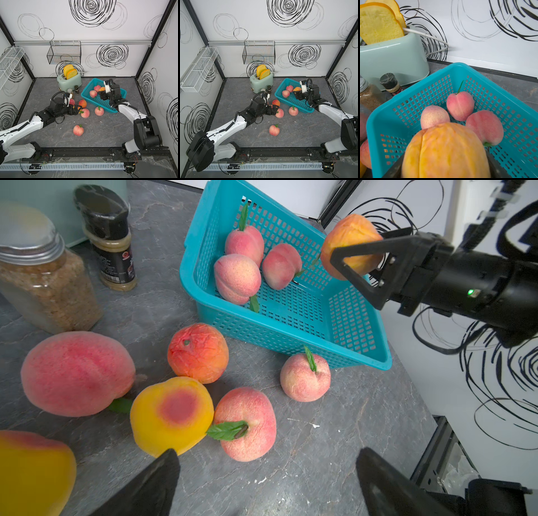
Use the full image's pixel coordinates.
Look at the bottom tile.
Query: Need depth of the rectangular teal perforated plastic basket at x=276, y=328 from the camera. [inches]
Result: The depth of the rectangular teal perforated plastic basket at x=276, y=328 is 8.9 in.
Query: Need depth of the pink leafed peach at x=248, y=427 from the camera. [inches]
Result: The depth of the pink leafed peach at x=248, y=427 is 8.2 in.
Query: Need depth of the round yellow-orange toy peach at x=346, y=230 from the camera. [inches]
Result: The depth of the round yellow-orange toy peach at x=346, y=230 is 8.3 in.
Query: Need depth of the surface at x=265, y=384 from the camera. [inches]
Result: The depth of the surface at x=265, y=384 is 12.3 in.
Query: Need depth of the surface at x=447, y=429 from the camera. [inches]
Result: The depth of the surface at x=447, y=429 is 21.1 in.
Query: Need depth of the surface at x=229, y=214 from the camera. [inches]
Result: The depth of the surface at x=229, y=214 is 13.5 in.
